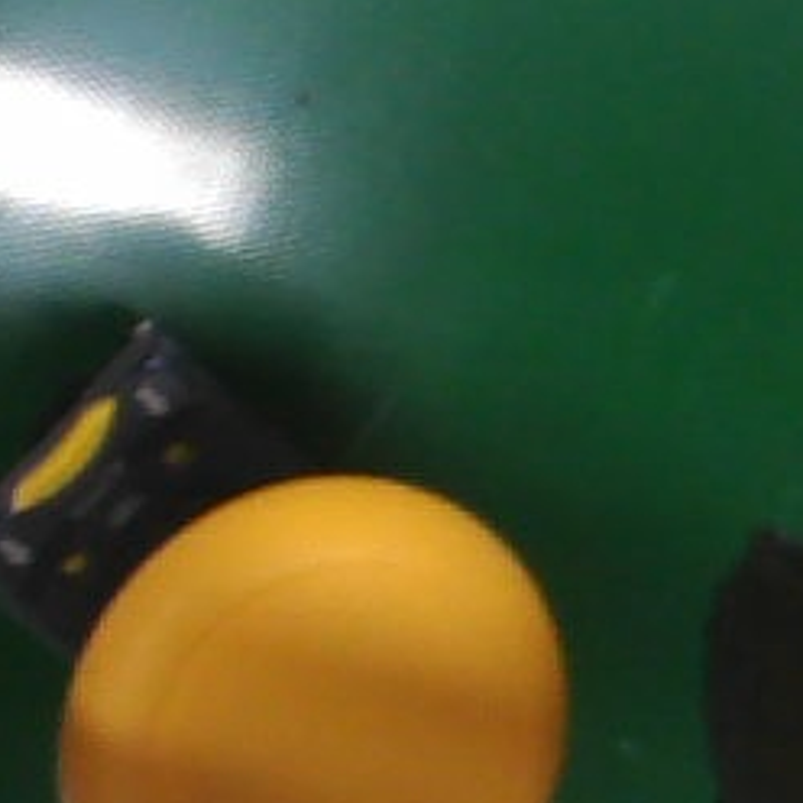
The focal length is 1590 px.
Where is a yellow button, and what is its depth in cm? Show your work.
Location: (315, 697)
Endpoints: (63, 735), (561, 735)
Span in the image = 561 - 63 = 498 px
Physical span ~ 4.1 cm
Distance = focal length * physical span / span in the image = 1590 * 4.1 / 498 = 13.1 cm
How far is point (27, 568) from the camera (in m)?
0.166
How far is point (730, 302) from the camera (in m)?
0.207
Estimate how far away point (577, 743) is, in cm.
21.0
